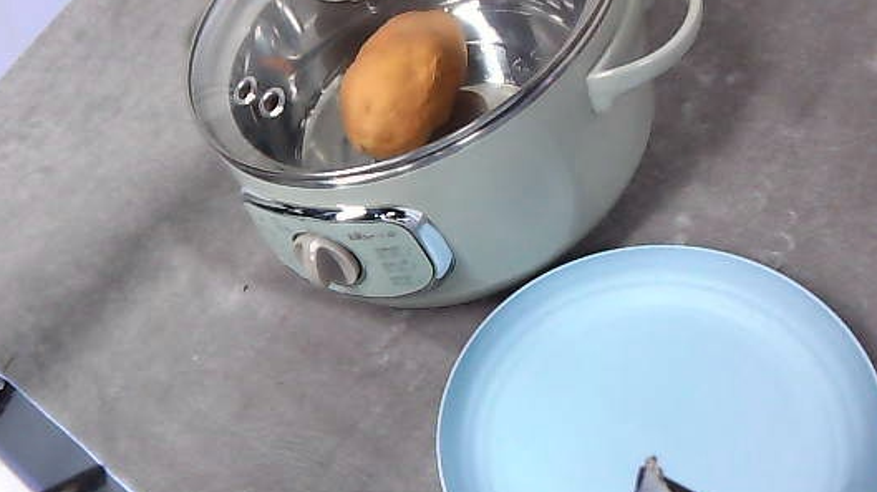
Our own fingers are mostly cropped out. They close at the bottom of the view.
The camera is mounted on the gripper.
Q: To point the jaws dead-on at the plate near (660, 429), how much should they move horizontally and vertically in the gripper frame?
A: right by 14.1 centimeters / down by 10.2 centimeters
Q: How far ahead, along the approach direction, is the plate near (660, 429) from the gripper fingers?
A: ~21.4 centimeters
